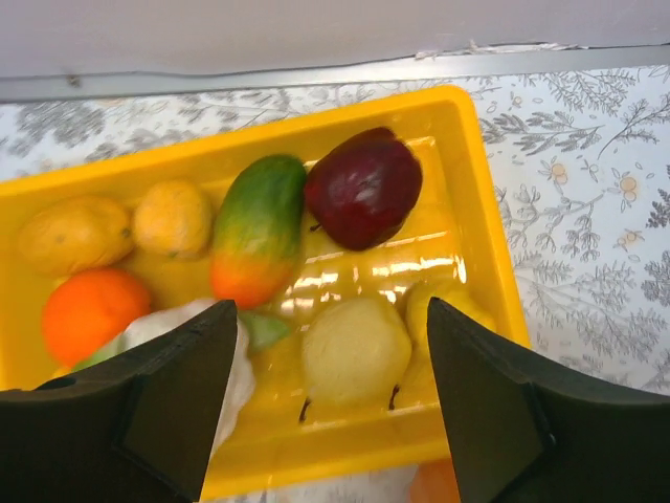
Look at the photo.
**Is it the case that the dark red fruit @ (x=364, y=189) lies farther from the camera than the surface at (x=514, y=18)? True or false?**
False

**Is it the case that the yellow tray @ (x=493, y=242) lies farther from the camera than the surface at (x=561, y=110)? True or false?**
False

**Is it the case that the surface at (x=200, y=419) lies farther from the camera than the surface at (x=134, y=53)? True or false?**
False

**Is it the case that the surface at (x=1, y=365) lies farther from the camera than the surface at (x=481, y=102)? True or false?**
False

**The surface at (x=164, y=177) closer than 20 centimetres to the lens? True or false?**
False

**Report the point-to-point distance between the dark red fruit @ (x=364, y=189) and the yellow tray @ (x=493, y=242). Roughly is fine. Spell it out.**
Nine centimetres

